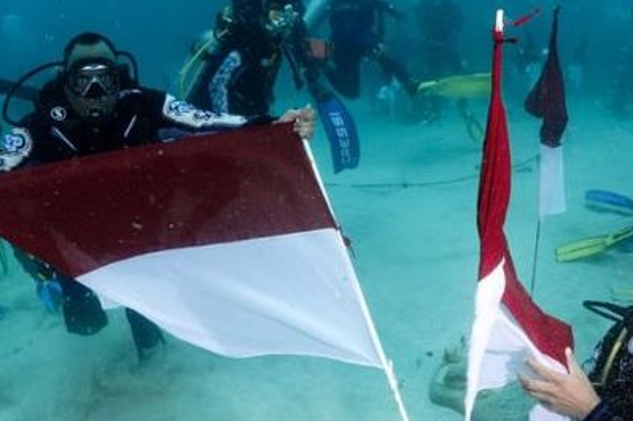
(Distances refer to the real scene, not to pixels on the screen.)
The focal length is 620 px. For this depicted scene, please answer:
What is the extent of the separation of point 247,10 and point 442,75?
11.0 metres

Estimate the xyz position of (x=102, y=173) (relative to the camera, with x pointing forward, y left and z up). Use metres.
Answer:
(3.29, 1.10, 0.18)

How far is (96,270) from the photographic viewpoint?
3.36m

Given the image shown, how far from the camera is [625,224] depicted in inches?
373

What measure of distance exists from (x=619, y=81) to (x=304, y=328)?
1847cm

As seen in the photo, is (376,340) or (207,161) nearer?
(376,340)

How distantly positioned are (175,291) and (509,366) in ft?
5.86

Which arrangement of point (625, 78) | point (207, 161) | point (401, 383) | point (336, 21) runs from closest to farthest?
1. point (207, 161)
2. point (401, 383)
3. point (336, 21)
4. point (625, 78)

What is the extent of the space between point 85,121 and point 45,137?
0.99ft

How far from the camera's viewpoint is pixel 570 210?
1018 centimetres

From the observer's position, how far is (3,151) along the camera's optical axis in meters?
4.38

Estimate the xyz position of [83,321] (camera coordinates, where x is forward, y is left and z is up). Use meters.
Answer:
(6.14, 2.28, -1.11)

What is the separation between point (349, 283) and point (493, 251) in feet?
2.96

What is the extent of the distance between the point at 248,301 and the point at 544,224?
7550mm

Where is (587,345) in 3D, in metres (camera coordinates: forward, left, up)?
(6.27, -2.84, -1.42)

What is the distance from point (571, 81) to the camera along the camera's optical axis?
1872 centimetres

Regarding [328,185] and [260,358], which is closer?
[260,358]

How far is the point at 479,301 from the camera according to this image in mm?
2305

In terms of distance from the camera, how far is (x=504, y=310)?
2.59m

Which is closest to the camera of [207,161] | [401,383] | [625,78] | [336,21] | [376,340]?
[376,340]

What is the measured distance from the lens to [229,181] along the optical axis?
3321 millimetres

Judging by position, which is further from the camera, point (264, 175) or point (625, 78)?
point (625, 78)

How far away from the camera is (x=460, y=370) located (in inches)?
222
